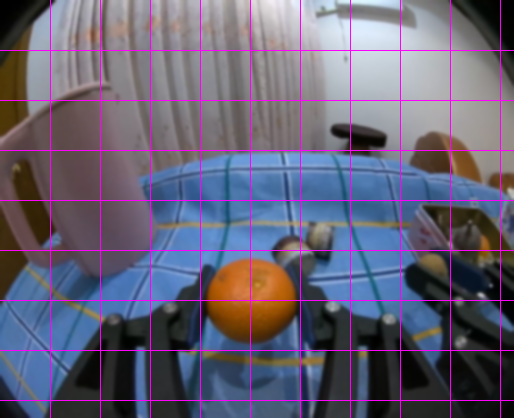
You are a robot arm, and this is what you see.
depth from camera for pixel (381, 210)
228 mm
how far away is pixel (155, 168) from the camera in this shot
817 mm
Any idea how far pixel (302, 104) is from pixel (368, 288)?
1943 mm
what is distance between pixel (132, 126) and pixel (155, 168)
232 mm
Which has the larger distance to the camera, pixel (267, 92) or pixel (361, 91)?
pixel (361, 91)
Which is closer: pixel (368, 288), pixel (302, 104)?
pixel (368, 288)
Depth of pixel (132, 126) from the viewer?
647 mm
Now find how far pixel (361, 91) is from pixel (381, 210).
2343 mm
